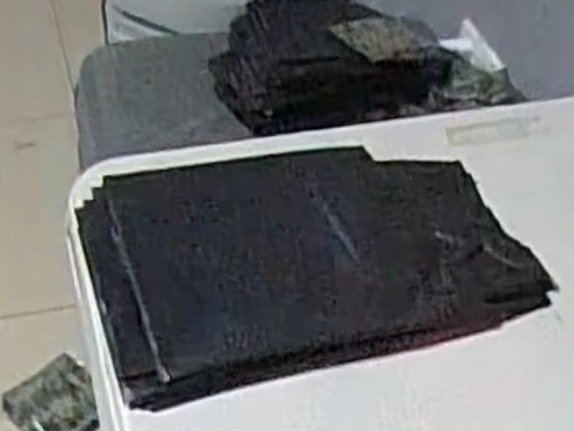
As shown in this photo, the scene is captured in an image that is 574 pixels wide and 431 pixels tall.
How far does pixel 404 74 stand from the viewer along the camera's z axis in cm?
122.4

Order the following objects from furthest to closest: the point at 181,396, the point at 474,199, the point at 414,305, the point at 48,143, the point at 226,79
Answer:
the point at 48,143 > the point at 226,79 > the point at 474,199 > the point at 414,305 > the point at 181,396

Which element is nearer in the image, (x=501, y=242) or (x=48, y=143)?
(x=501, y=242)

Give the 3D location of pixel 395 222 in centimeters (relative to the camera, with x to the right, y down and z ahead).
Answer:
(6.6, 0.4, 57.9)

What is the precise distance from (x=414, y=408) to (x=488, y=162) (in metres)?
0.196

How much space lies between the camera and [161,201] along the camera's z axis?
0.575m

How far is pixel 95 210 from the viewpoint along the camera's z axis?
56.6cm

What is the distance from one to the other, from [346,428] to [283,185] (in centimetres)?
16.0

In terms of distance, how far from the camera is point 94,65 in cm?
135.7

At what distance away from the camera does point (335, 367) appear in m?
0.504

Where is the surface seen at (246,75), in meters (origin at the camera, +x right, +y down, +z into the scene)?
(-0.054, -0.189, 1.273)

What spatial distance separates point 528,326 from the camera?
539 millimetres

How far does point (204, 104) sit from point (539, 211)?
782mm

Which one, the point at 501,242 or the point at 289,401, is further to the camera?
the point at 501,242

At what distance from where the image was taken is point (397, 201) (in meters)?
0.592

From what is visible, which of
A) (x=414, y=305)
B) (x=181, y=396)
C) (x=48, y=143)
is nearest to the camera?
(x=181, y=396)

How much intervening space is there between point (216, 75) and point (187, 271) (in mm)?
787

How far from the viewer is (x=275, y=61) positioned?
1.246 m

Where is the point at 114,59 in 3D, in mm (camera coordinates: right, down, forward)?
(-247, -224, 1347)

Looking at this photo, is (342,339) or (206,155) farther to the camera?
(206,155)

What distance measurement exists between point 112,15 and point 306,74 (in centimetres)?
56.5

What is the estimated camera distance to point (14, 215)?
1910 millimetres

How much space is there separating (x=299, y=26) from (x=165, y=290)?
0.771 m
